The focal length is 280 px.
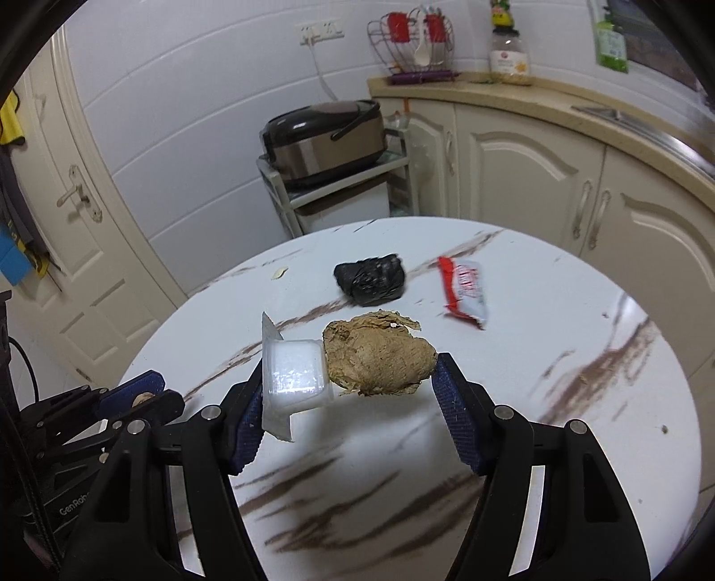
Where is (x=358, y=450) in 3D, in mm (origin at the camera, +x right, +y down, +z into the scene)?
(2, 100, 149)

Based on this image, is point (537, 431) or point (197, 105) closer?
point (537, 431)

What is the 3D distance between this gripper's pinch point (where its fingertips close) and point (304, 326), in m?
0.11

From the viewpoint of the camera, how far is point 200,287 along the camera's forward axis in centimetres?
106.7

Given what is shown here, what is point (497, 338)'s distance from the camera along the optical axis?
0.593 feet

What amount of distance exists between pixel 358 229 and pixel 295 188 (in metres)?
0.52

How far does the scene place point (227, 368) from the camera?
21.4cm

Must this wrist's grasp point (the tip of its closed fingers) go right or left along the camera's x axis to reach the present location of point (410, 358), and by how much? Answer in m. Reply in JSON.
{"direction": "right", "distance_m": 0.021}

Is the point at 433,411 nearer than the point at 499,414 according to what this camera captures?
No

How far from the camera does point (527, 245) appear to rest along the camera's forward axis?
239 millimetres

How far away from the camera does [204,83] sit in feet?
2.07

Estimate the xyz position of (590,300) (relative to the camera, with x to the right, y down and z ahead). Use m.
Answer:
(0.204, 0.011, 0.176)

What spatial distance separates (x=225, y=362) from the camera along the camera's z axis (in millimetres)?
219

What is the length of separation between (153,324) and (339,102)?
3.975ft

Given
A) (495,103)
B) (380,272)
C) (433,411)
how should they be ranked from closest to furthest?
(433,411) < (380,272) < (495,103)

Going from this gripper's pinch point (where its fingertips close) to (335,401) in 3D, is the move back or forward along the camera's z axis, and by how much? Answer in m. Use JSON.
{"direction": "forward", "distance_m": 0.048}

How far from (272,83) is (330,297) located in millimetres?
912

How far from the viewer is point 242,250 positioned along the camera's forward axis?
3.502 feet

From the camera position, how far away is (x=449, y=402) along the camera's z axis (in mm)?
92

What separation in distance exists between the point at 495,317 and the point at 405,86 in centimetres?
94.1

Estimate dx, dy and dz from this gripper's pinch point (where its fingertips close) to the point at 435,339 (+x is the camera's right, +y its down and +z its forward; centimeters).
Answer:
(5.7, 0.1, 6.5)

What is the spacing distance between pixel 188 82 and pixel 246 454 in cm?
105.0

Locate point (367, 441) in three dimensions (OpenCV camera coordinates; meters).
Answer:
(0.007, 0.095, 0.152)

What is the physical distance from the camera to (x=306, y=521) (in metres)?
0.12

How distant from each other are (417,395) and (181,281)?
1.15m

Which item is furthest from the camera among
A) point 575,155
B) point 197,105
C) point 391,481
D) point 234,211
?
point 234,211

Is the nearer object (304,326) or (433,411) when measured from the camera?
(433,411)
